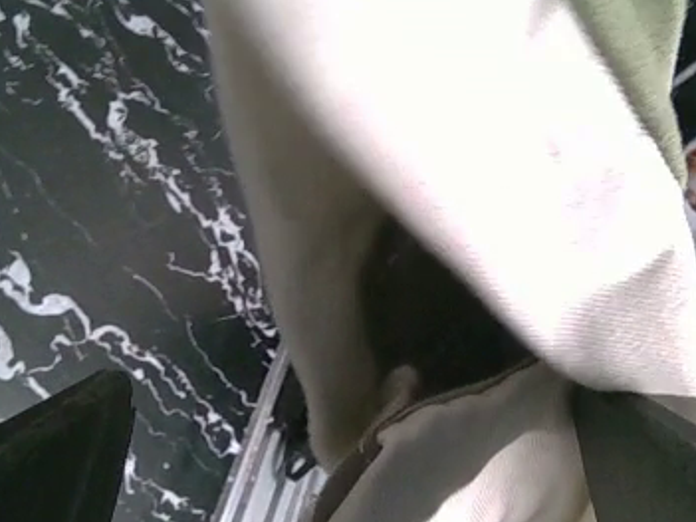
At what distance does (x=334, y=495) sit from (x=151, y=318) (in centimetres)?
39.2

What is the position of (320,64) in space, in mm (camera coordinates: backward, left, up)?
(-87, 3, 22)

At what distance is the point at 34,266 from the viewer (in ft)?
1.422

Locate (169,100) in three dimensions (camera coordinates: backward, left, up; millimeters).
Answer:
(-560, 127, 114)

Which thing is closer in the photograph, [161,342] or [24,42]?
[24,42]

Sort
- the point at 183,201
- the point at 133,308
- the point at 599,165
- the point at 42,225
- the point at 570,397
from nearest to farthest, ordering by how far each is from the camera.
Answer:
the point at 599,165, the point at 570,397, the point at 42,225, the point at 133,308, the point at 183,201

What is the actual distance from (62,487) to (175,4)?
0.533 meters

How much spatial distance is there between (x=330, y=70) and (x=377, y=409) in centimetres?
7.4

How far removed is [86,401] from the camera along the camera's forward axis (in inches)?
4.86

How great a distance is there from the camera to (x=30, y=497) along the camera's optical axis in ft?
0.334

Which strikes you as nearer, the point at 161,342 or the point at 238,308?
the point at 161,342

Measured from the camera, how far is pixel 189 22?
598 millimetres

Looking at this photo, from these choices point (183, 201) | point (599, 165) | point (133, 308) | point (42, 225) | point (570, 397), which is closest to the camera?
point (599, 165)

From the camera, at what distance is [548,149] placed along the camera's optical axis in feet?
0.340

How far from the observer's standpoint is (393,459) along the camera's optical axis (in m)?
0.125

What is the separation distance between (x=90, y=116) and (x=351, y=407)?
1.331 ft

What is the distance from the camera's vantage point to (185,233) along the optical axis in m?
0.544

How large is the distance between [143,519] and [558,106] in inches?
16.68

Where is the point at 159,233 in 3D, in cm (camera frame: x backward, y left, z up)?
(-52.2, 12.6, 1.8)

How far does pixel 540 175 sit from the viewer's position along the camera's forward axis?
0.343 feet

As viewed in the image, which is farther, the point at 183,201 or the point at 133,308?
the point at 183,201

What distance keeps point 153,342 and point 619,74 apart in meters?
0.431

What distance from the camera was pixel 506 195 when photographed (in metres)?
0.103
